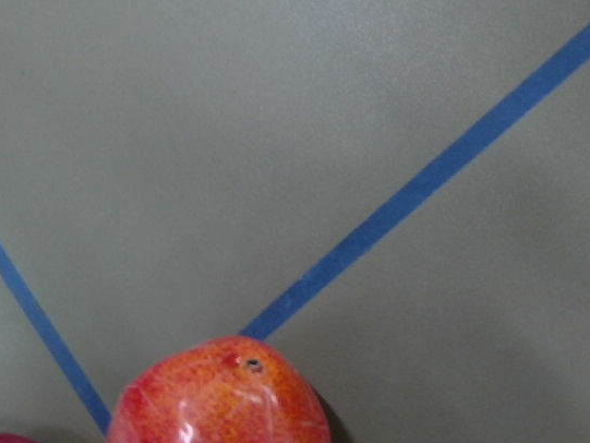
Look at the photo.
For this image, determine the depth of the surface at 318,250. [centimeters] About 21.6 centimeters.
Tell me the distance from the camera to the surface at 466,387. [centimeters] About 19.6 centimeters.
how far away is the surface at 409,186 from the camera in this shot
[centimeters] 20.5 centimeters from the camera.
